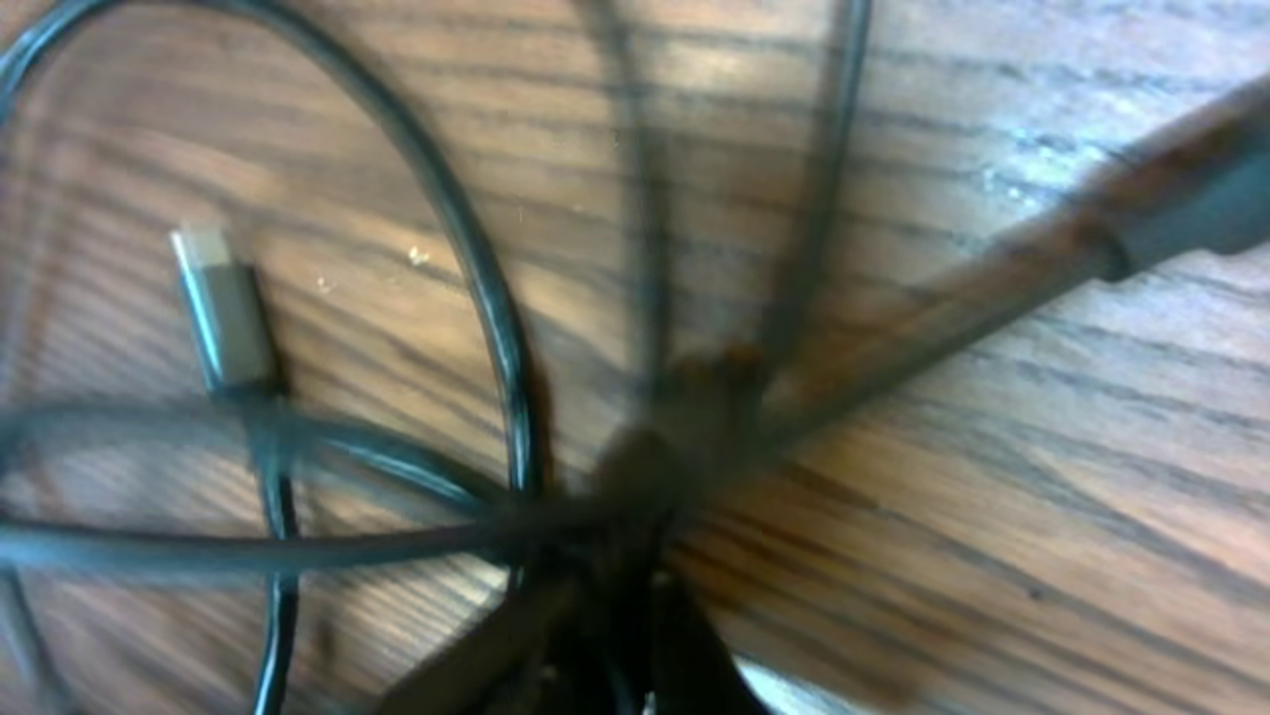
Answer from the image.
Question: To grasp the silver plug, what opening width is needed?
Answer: About 0.012 meters

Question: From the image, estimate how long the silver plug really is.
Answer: About 0.030 meters

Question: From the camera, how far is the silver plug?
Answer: About 0.113 meters

